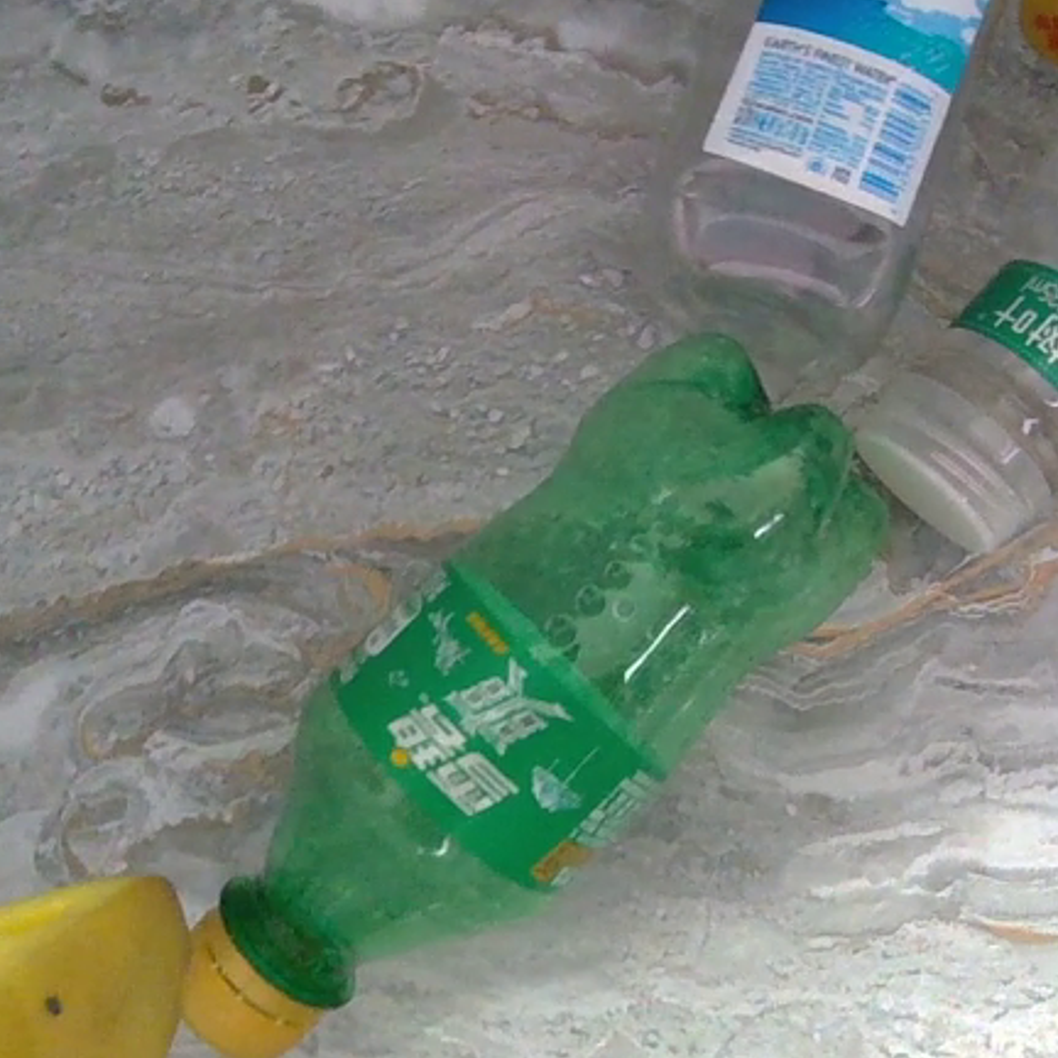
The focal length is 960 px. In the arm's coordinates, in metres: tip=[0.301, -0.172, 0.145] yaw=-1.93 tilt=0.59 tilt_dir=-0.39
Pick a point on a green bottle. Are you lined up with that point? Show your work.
Green bottle: at (564, 686)
Where the gripper would land: (654, 800)
Error right in the picture ≈ -0.015 m
Error up in the picture ≈ 0.024 m
Picture right, in the arm's axes = (cos(yaw), sin(yaw)) = (cos(-1.93), sin(-1.93)) = (-0.352, -0.936)
Picture up, in the arm's axes = (-sin(yaw), cos(yaw)) = (0.936, -0.352)
Move = error right × picture right + error up × picture up = -0.015 × (-0.352, -0.936) + 0.024 × (0.936, -0.352) = (0.028, 0.006) m
Goal = tip + move = (0.301, -0.172) + (0.028, 0.006) = (0.329, -0.166) m
Length of the move = √(0.028² + 0.006²) = 0.029 m
Lined up (within 0.02 m)? 0.029 ≥ 0.02, so no
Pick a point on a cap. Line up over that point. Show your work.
Cap: at (246, 980)
Where the gripper would land: (654, 800)
Error right in the picture ≈ -0.074 m
Error up in the picture ≈ -0.028 m
Picture right, in the arm's axes = (cos(yaw), sin(yaw)) = (cos(-1.93), sin(-1.93)) = (-0.352, -0.936)
Picture up, in the arm's axes = (-sin(yaw), cos(yaw)) = (0.936, -0.352)
Move = error right × picture right + error up × picture up = -0.074 × (-0.352, -0.936) + (-0.028) × (0.936, -0.352) = (0.000, 0.079) m
Goal = tip + move = (0.301, -0.172) + (0.000, 0.079) = (0.301, -0.093) m
Length of the move = √(0.000² + 0.079²) = 0.079 m
Lined up before moving (within 0.02 m)? 0.079 ≥ 0.02, so no
